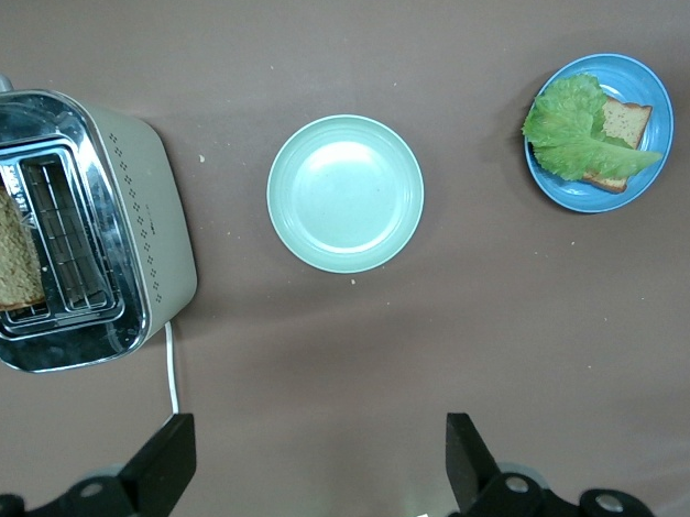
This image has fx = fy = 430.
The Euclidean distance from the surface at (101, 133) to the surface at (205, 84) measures 192 mm.
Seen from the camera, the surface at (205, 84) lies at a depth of 533 mm.
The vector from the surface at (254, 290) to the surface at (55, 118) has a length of 302 mm.
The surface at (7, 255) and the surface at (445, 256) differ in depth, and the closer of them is the surface at (7, 255).
